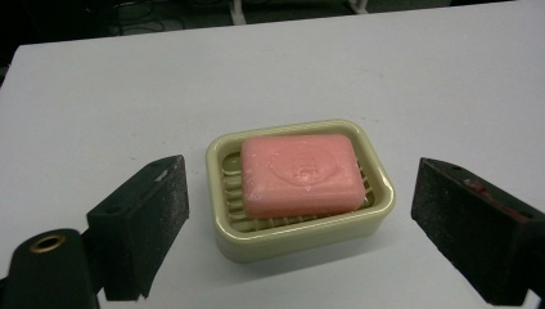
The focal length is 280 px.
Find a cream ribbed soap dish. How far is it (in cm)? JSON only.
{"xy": [221, 151], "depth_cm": 20.1}
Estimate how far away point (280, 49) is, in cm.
32.2
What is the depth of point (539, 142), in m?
0.266
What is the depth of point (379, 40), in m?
0.349
